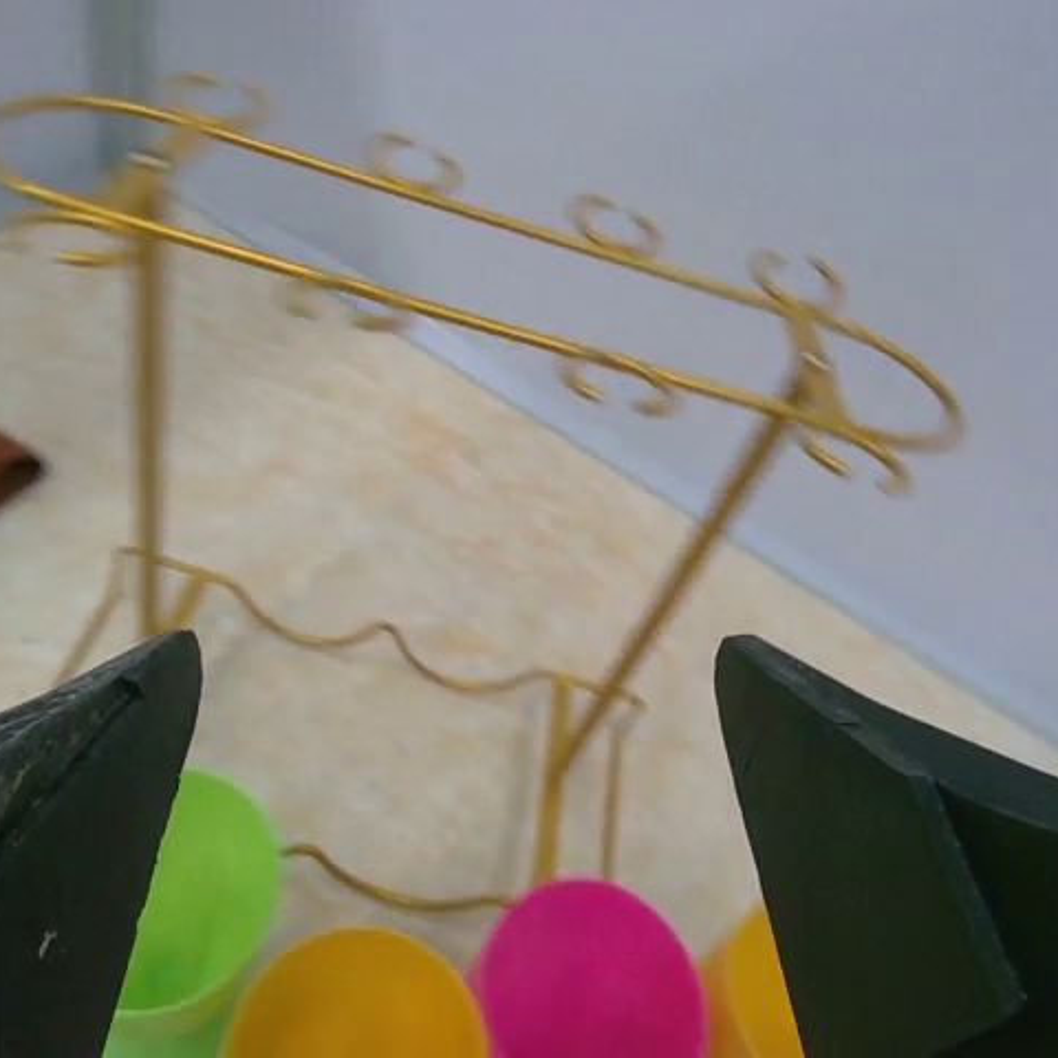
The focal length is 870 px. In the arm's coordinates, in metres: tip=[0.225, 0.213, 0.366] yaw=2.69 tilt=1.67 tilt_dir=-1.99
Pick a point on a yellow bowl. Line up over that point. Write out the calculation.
Yellow bowl: at (351, 992)
Going straight down, the gripper lands at: (312, 1026)
Gap right in the image ~ 0.012 m
Gap up in the image ~ 0.010 m
Image right, in the arm's axes = (cos(yaw), sin(yaw)) = (cos(2.69), sin(2.69)) = (-0.900, 0.436)
Image up, in the arm's axes = (-sin(yaw), cos(yaw)) = (-0.436, -0.900)
Move = gap right * image right + gap up * image up = 0.012 * (-0.900, 0.436) + 0.010 * (-0.436, -0.900) = (-0.015, -0.004) m
Goal = tip + move = (0.225, 0.213) + (-0.015, -0.004) = (0.210, 0.209) m
Distance to move = sqrt((-0.015)**2 + (-0.004)**2) = 0.016 m
Lined up to begin with (within 0.02 m)? 0.016 < 0.02, so yes
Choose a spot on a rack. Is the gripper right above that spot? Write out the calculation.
Rack: at (812, 413)
Going straight down, the gripper lands at: (312, 1026)
Gap right in the image ~ 0.115 m
Gap up in the image ~ 0.126 m
Image right, in the arm's axes = (cos(yaw), sin(yaw)) = (cos(2.69), sin(2.69)) = (-0.900, 0.436)
Image up, in the arm's axes = (-sin(yaw), cos(yaw)) = (-0.436, -0.900)
Move = gap right * image right + gap up * image up = 0.115 * (-0.900, 0.436) + 0.126 * (-0.436, -0.900) = (-0.158, -0.063) m
Goal = tip + move = (0.225, 0.213) + (-0.158, -0.063) = (0.067, 0.150) m
Distance to move = sqrt((-0.158)**2 + (-0.063)**2) = 0.170 m
Lined up (within 0.02 m)? 0.170 >= 0.02, so no
